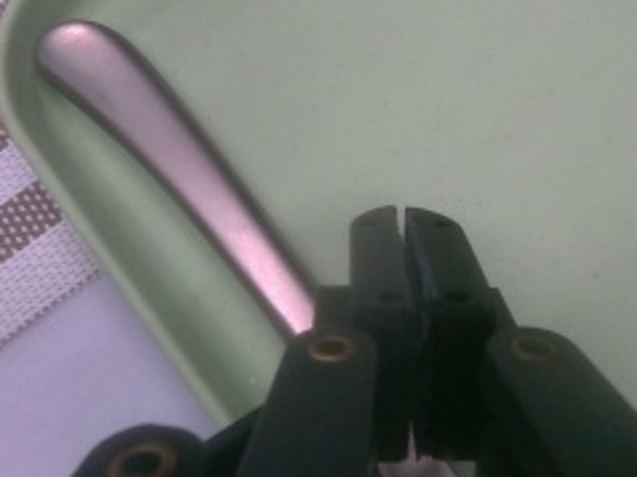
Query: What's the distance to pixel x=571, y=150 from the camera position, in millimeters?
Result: 121 mm.
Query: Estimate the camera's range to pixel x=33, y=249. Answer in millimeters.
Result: 124 mm.
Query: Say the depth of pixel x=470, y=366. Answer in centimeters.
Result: 7.6 cm.
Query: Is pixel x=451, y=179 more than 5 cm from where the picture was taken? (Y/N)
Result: Y.
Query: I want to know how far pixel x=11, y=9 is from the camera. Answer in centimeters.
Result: 12.4 cm.
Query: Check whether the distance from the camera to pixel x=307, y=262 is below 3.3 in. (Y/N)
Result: N.
